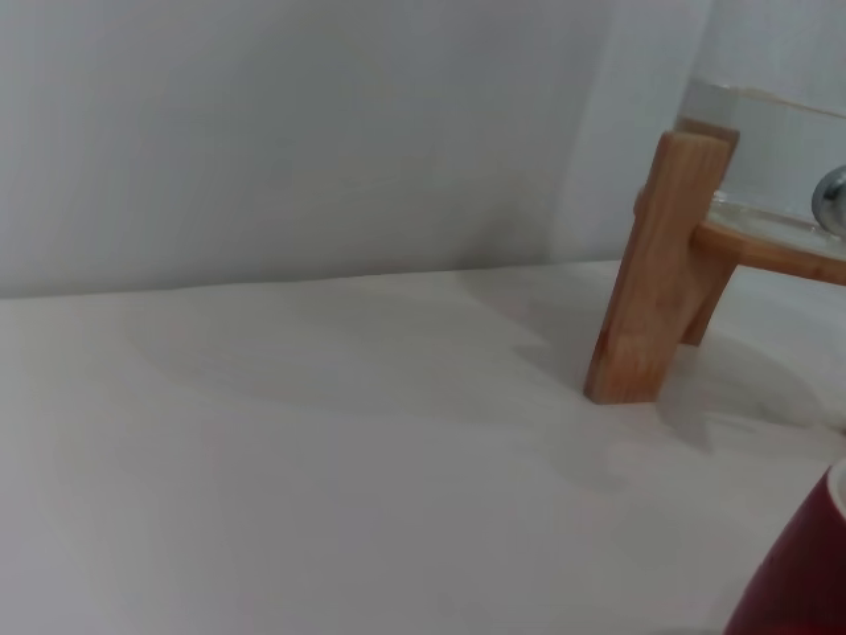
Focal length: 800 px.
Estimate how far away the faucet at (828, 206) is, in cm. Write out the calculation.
Actual size ≈ 2.6 cm
Opposite edges: (828, 173), (828, 232)
Size in the image = 232 - 173 = 59 px
Depth = focal length · actual size / size in the image = 800 · 2.6 / 59 = 35.3 cm
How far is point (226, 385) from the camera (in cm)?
36.9
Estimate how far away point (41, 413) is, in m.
0.321
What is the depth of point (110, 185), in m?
0.427
